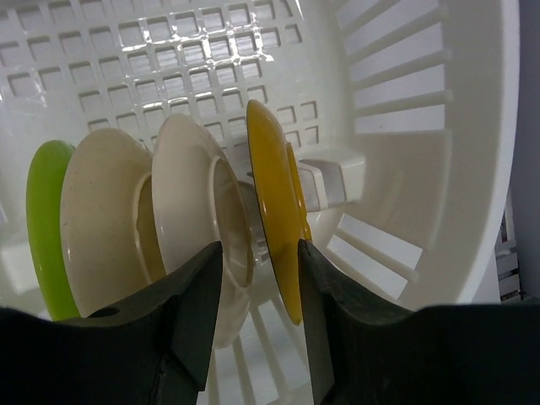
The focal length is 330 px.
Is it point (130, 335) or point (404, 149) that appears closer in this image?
point (130, 335)

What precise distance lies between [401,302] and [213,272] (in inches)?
5.18

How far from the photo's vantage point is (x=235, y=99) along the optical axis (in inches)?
10.79

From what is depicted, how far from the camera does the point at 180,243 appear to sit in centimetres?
14.0

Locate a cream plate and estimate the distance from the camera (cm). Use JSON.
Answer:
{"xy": [190, 194], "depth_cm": 15.1}

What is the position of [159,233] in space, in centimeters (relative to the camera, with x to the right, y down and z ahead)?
(-4.6, 1.2, 13.6)

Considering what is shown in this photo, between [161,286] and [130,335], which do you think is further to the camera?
[161,286]

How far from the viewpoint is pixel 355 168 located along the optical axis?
0.852 feet

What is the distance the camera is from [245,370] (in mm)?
285

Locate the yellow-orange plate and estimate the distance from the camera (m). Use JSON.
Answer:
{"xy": [274, 186], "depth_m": 0.162}

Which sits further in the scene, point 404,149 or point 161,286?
point 404,149

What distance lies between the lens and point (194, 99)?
269 millimetres

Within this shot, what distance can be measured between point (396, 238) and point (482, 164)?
0.252 feet

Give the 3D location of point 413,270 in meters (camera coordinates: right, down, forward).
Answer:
(0.084, 0.039, 0.196)

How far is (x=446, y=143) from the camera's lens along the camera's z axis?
0.600 ft

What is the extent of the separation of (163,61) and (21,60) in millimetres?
100

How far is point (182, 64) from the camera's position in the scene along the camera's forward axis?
26.4 cm

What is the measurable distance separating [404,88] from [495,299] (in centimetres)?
30.6

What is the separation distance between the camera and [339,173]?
25.8 centimetres

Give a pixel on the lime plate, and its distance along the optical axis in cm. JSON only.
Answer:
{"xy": [42, 219], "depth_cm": 14.6}

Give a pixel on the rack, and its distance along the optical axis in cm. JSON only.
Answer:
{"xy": [472, 169], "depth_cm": 16.7}
